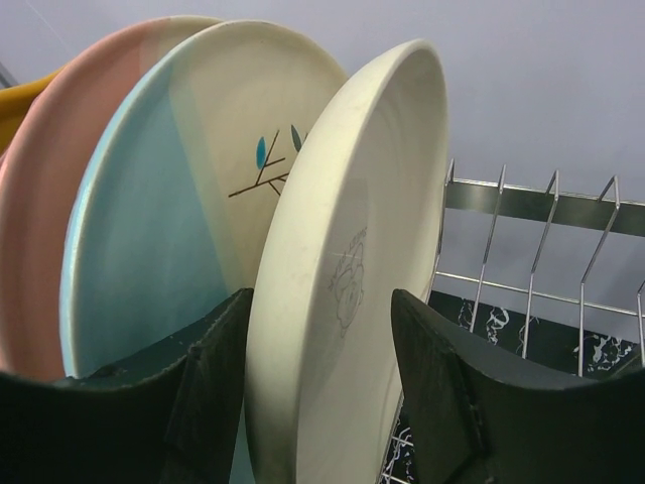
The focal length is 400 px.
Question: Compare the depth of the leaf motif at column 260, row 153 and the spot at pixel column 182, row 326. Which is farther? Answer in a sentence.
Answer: In terms of distance to the camera, between the leaf motif at column 260, row 153 and the spot at pixel column 182, row 326 the larger belongs to the leaf motif at column 260, row 153.

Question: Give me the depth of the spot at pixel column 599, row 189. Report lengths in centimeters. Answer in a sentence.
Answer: The spot at pixel column 599, row 189 sits 36.4 cm from the camera.

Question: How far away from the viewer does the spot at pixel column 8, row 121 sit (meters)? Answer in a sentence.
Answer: In camera coordinates, the spot at pixel column 8, row 121 has a depth of 0.158 m.

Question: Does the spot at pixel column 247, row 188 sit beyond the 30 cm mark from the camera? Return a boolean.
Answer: false

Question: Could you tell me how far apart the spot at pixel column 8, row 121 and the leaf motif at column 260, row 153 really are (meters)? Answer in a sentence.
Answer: Between the spot at pixel column 8, row 121 and the leaf motif at column 260, row 153, the distance is 0.103 m.

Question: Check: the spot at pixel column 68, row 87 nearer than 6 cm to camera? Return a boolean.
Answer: false

